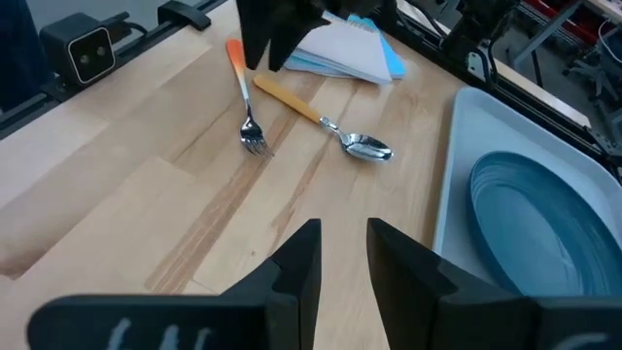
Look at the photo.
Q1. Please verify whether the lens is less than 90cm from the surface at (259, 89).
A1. Yes.

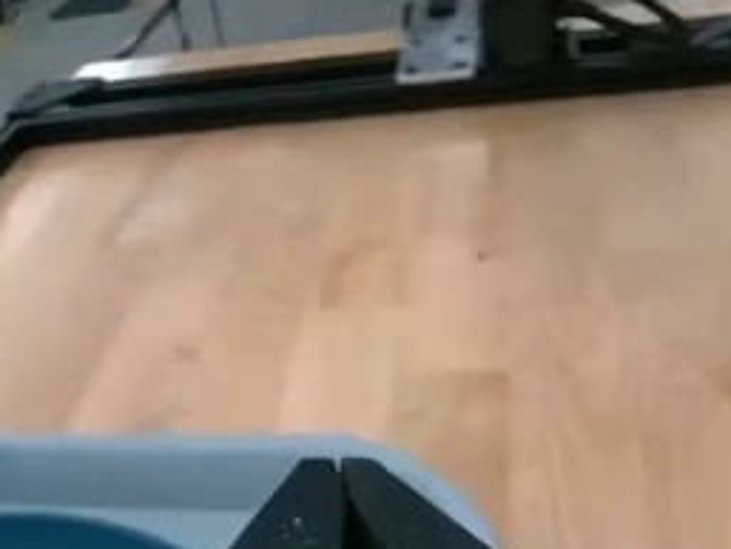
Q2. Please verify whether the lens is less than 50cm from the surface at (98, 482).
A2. Yes.

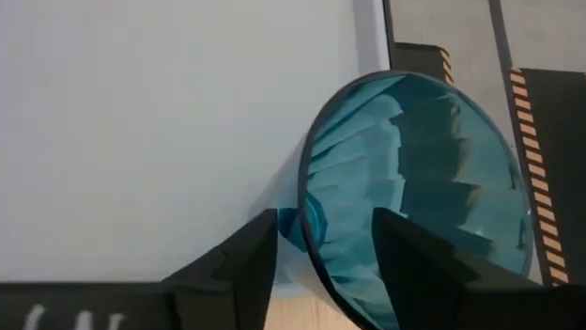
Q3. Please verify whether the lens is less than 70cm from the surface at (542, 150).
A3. No.

